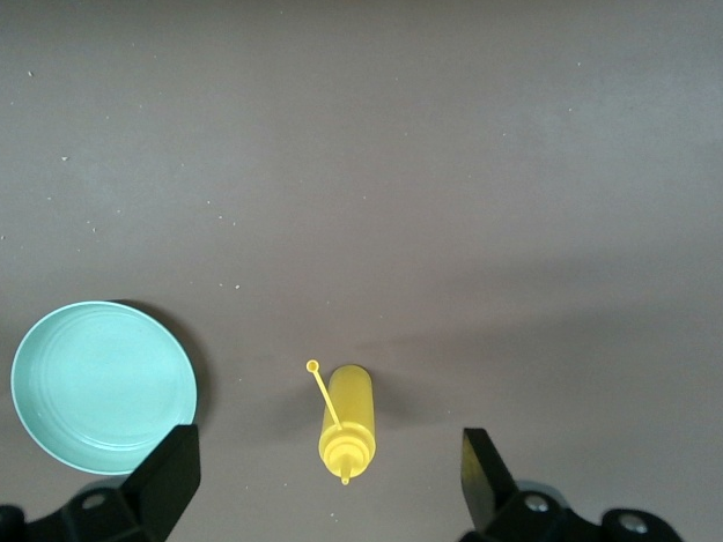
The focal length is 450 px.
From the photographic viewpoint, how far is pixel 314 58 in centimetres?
45.6

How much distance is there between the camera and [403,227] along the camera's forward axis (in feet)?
1.57

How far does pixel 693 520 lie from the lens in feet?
1.74

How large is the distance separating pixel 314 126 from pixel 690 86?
0.39 metres

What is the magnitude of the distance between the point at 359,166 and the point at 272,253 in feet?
0.43

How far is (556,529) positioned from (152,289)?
482 mm

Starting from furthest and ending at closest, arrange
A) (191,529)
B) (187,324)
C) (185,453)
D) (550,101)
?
(191,529)
(187,324)
(550,101)
(185,453)

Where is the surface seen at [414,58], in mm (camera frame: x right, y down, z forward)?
(54, -217, 456)

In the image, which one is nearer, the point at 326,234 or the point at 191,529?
the point at 326,234

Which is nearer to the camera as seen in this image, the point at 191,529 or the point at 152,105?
the point at 152,105

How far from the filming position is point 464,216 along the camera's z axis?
1.567ft

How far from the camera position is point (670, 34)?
0.45 metres

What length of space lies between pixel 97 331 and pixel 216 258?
6.13 inches

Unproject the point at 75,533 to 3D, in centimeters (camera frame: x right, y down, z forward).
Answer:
(-6.1, 5.6, 9.4)

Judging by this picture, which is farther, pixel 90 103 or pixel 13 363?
pixel 13 363

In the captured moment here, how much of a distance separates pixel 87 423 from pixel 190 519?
0.17 meters

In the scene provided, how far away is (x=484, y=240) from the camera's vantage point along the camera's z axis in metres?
0.48

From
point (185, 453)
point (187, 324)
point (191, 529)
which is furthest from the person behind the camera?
point (191, 529)

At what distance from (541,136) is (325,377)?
0.35 m

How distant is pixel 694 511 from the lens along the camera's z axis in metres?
0.53

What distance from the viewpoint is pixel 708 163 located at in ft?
1.54

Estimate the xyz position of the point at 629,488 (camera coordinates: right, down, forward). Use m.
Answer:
(0.320, 0.259, 0.524)

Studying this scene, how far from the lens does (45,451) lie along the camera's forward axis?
51.9 cm
